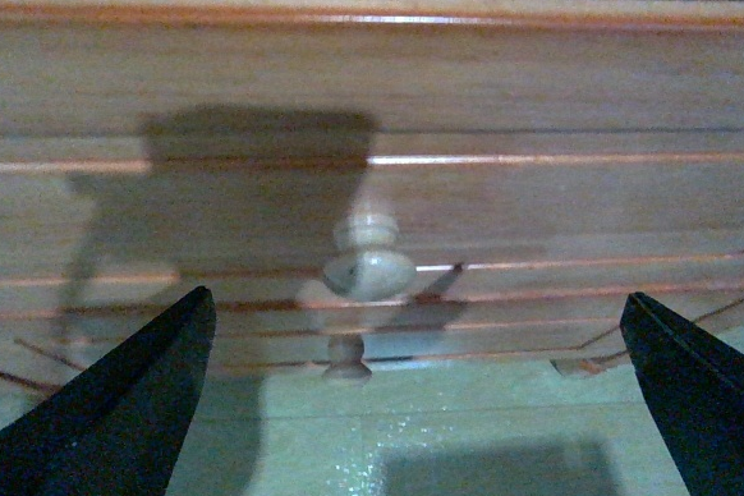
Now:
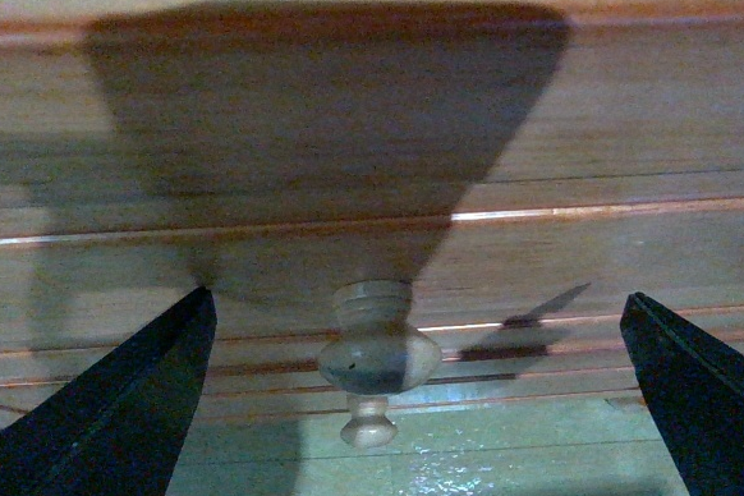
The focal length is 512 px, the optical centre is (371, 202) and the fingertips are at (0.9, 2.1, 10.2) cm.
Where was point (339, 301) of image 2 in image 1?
[335, 230]
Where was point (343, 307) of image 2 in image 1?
[339, 235]
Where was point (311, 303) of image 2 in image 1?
[309, 234]
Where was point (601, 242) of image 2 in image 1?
[535, 186]
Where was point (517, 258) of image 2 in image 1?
[474, 198]
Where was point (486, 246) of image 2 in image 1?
[450, 184]
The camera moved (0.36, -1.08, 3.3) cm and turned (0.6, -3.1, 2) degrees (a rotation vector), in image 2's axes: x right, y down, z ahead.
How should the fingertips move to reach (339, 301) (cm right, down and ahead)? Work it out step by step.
In image 1: (335, 230)
Lens distortion: small
Corrected for the turn = (335, 230) rotated by (-0.6, 3.1, -2) degrees = (364, 236)
Disparity in y = 236 - 301 = -65 px
Pixels from centre = 236 - 202 = 34 px
Depth = (focal length · move down - pixels from centre · move ahead) / disparity = (512 · (-1.08) - 34 · 3.3) / (-65) = (-552.96 - 112.2) / (-65) = -665.16 / (-65) = 10.2 cm
Right of the camera = (x - centre x) · depth / focal length = (339 - 371) · 10.2 / 512 = -0.6 cm
Down from the camera = (y - centre y) · depth / focal length = (301 - 202) · 10.2 / 512 = 2.0 cm
Offset = (right, down, depth) - fingertips = (-0.6, 2.0, 10.2) - (0.9, 2.1, 10.2) = (-1.5, -0.1, 0.0) cm
Between the fingers? yes
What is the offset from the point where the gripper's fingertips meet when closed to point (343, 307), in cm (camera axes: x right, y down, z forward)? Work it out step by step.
In image 1: (339, 235)
Lens distortion: small
Corrected for the turn = (339, 235) rotated by (-0.6, 3.1, -2) degrees = (368, 241)
Disparity in y = 241 - 307 = -66 px
Pixels from centre = 241 - 202 = 39 px
Depth = (focal length · move down - pixels from centre · move ahead) / disparity = (512 · (-1.08) - 39 · 3.3) / (-66) = (-552.96 - 128.7) / (-66) = -681.66 / (-66) = 10.3 cm
Right of the camera = (x - centre x) · depth / focal length = (343 - 371) · 10.3 / 512 = -0.6 cm
Down from the camera = (y - centre y) · depth / focal length = (307 - 202) · 10.3 / 512 = 2.1 cm
Offset = (right, down, depth) - fingertips = (-0.6, 2.1, 10.3) - (0.9, 2.1, 10.2) = (-1.5, 0.0, 0.1) cm
Between the fingers? yes
